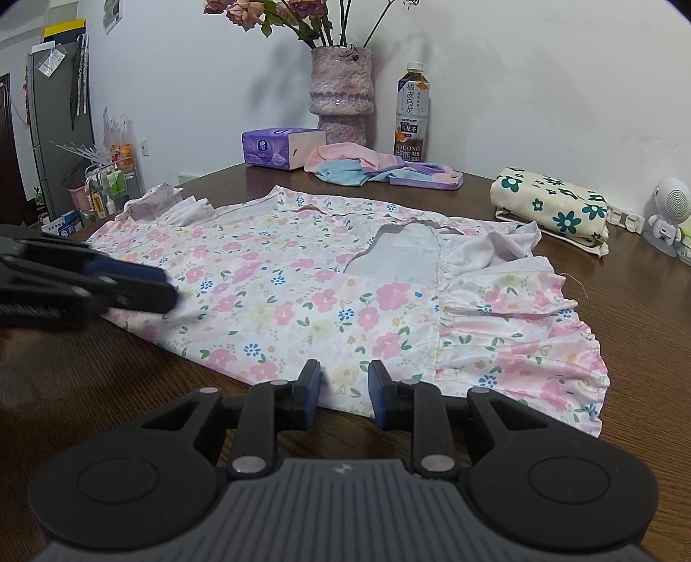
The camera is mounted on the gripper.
Depth reading at the spot at x=240, y=74? Answer in millimeters. Format: JSON
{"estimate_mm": 781}
Say how far the spot at x=240, y=74 is from the spot at x=236, y=141. Answer in millimeters. Format: JSON
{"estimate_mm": 228}
Which is the far one, the spot at x=478, y=66 or the spot at x=230, y=115? Format: JSON
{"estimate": "spot at x=230, y=115"}
The spot at x=491, y=136 and the spot at x=408, y=215: distance? Answer in millimeters. Format: JSON
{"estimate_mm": 359}
what's the real distance the spot at x=363, y=60 to the spot at x=230, y=115
Answer in millimeters. Format: JSON
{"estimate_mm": 569}
Tell me the distance from the viewpoint to the spot at x=363, y=60. Answer in millimeters. Format: JSON
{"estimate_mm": 508}
